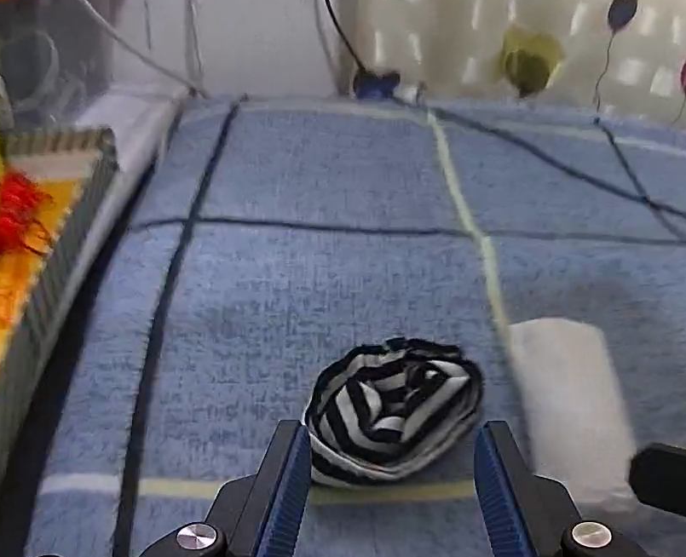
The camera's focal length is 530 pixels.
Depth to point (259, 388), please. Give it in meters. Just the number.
0.207
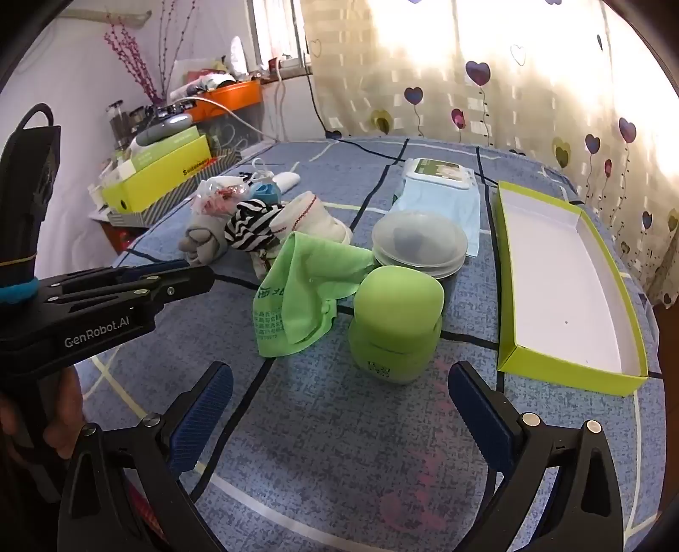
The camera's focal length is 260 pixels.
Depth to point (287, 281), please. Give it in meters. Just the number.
0.159
